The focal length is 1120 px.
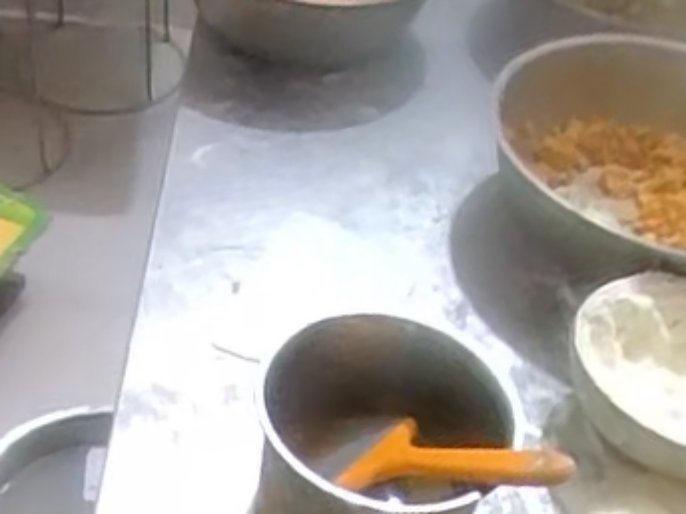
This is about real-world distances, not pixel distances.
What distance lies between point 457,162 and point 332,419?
12.24 inches

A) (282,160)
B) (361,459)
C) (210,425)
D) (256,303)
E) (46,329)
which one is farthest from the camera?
(46,329)

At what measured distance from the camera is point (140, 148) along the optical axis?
1.985 meters

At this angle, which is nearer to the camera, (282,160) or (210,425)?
(210,425)

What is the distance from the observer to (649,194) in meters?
0.884

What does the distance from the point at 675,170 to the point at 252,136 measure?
1.057ft

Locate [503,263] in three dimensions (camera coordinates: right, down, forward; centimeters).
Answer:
(11.0, 0.5, 80.8)

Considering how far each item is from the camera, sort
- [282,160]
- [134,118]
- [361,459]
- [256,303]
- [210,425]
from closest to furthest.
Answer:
[361,459] < [210,425] < [256,303] < [282,160] < [134,118]

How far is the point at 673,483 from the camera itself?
0.675 m

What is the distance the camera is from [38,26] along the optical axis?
234.2 cm

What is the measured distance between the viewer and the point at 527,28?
3.312ft

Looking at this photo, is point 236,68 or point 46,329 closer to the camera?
point 236,68

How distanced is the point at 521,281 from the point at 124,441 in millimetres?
301

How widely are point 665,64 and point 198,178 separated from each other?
14.64 inches

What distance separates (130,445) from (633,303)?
0.322 m

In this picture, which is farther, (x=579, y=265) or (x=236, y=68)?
(x=236, y=68)

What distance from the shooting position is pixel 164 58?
7.763 feet

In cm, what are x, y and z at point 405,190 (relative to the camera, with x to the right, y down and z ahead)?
(4.6, -5.0, 86.7)

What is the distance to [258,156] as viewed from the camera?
2.897 feet

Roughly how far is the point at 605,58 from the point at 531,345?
27.1 cm

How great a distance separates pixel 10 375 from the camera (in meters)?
1.586

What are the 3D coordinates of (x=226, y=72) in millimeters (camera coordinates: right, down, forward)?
(-97, -152, 928)

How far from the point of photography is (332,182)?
34.12 inches
